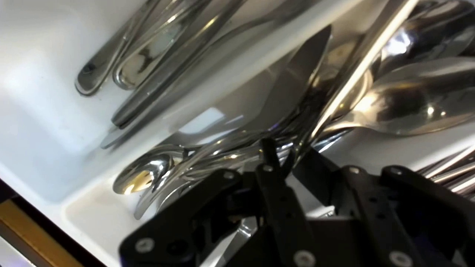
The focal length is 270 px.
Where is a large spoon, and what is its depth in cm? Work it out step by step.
Pixel: (418, 101)
Edge pixels: (394, 70), (406, 135)
Apparent span = √((406 − 394)² + (135 − 70)²) = 66 px
Actual span ≈ 3.7 cm
Distance from the camera = focal length × actual span ÷ apparent span = 270 × 3.7 ÷ 66 = 15.1 cm
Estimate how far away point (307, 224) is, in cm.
8.1
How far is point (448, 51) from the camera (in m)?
0.146
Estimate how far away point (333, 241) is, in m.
0.083
